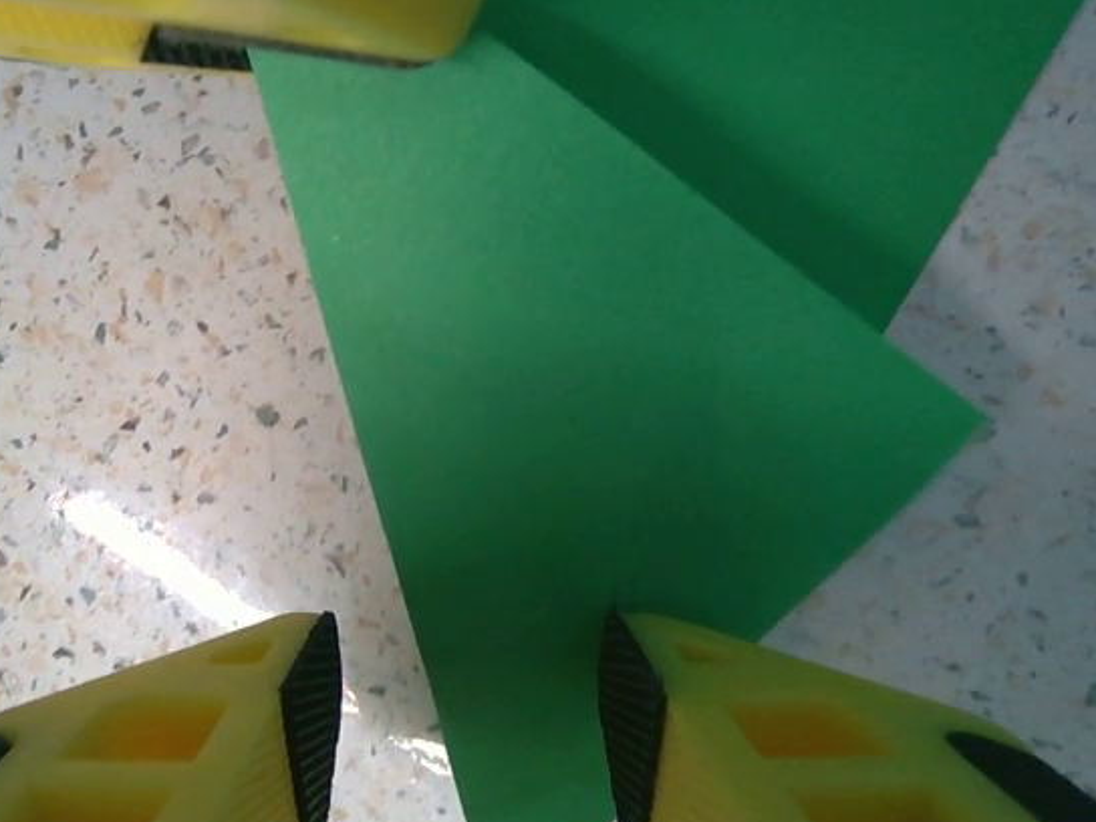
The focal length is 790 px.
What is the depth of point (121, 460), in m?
0.124
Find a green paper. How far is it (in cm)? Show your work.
Pixel: (613, 407)
Edge pixels: (367, 461), (862, 320)
Span in pixels = √((862 − 367)² + (461 − 320)²) = 515 px
True span ≈ 6.7 cm
Distance = focal length × true span / span in pixels = 790 × 6.7 / 515 = 10.3 cm
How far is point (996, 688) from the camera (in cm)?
10.2
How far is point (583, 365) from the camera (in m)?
0.106
